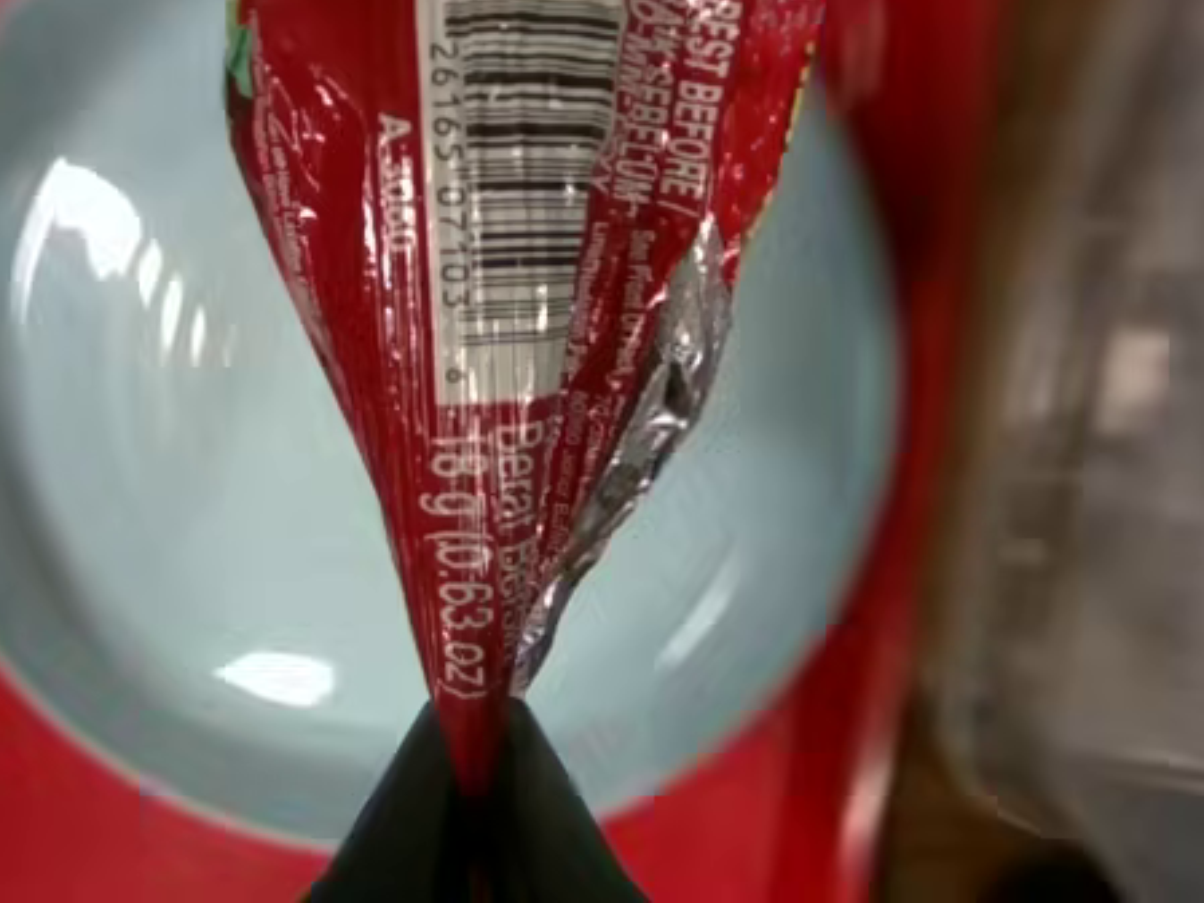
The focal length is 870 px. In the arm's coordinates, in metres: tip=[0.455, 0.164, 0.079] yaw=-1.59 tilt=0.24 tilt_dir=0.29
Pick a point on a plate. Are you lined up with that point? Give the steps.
Plate: at (135, 499)
Where the gripper would land: (507, 512)
Offset right in the image ≈ -0.078 m
Offset up in the image ≈ 0.001 m
Image right, in the arm's axes = (cos(yaw), sin(yaw)) = (cos(-1.59), sin(-1.59)) = (-0.019, -1.000)
Image up, in the arm's axes = (-sin(yaw), cos(yaw)) = (1.000, -0.019)
Move = offset right × image right + offset up × image up = -0.078 × (-0.019, -1.000) + 0.001 × (1.000, -0.019) = (0.002, 0.078) m
Goal = tip + move = (0.455, 0.164) + (0.002, 0.078) = (0.457, 0.242) m
Length of the move = √(0.002² + 0.078²) = 0.078 m
Lined up (within 0.02 m)? 0.078 ≥ 0.02, so no
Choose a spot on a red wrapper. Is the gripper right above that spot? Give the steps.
Red wrapper: at (510, 258)
Where the gripper would land: (507, 512)
Offset right in the image ≈ 0.004 m
Offset up in the image ≈ 0.051 m
Image right, in the arm's axes = (cos(yaw), sin(yaw)) = (cos(-1.59), sin(-1.59)) = (-0.019, -1.000)
Image up, in the arm's axes = (-sin(yaw), cos(yaw)) = (1.000, -0.019)
Move = offset right × image right + offset up × image up = 0.004 × (-0.019, -1.000) + 0.051 × (1.000, -0.019) = (0.051, -0.005) m
Goal = tip + move = (0.455, 0.164) + (0.051, -0.005) = (0.506, 0.159) m
Length of the move = √(0.051² + (-0.005)²) = 0.051 m
Lined up (within 0.02 m)? 0.051 ≥ 0.02, so no
